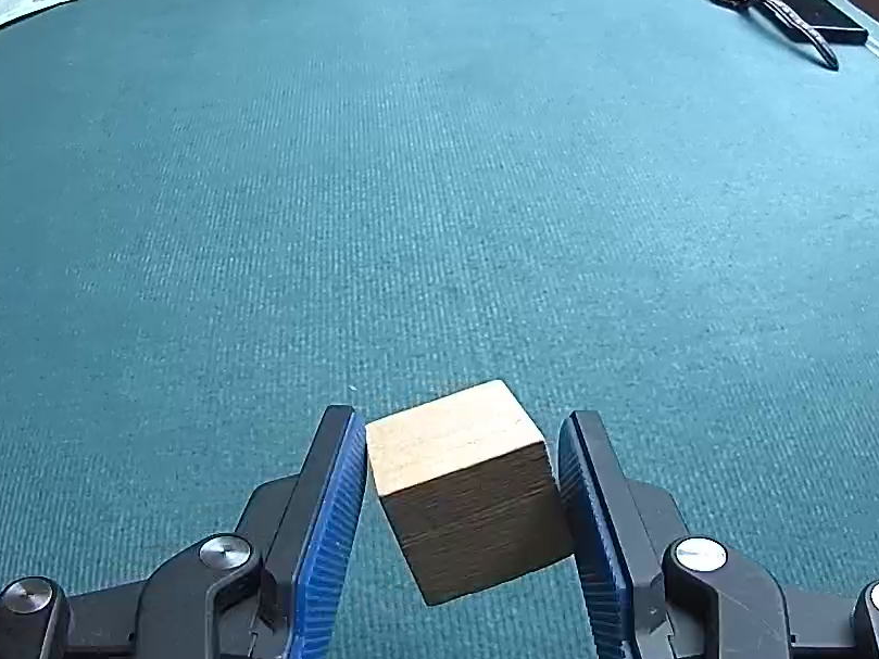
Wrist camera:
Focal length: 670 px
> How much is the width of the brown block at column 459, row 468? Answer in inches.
roughly 1.1in
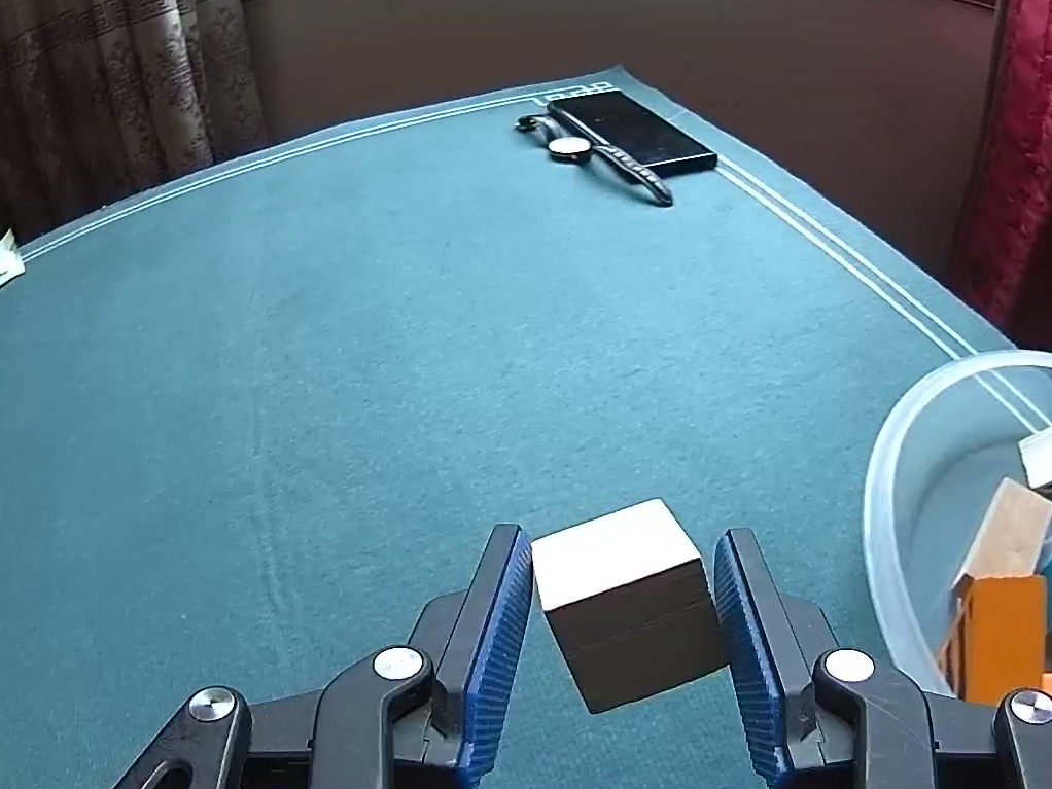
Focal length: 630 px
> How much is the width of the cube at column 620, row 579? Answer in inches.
roughly 1.0in
